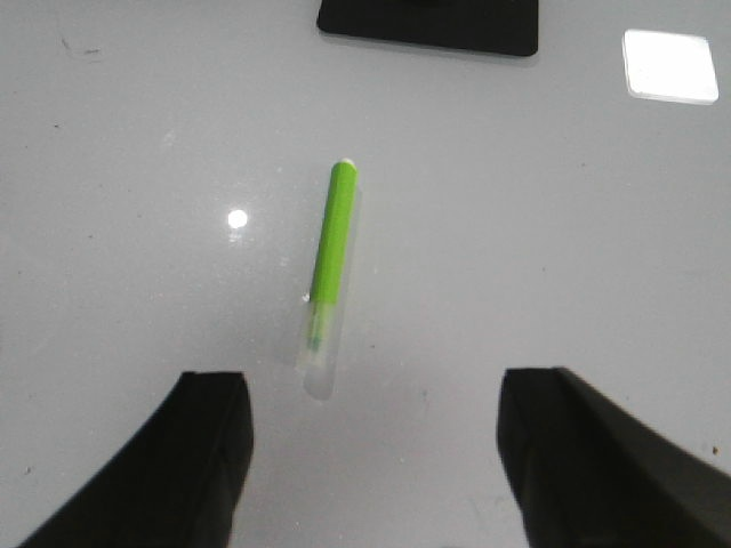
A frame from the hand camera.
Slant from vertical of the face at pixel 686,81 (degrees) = 90
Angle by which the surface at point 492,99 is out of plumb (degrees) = 90
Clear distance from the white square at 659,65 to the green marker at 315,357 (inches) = 8.3
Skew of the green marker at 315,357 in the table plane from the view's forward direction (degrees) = 2
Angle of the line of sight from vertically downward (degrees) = 25
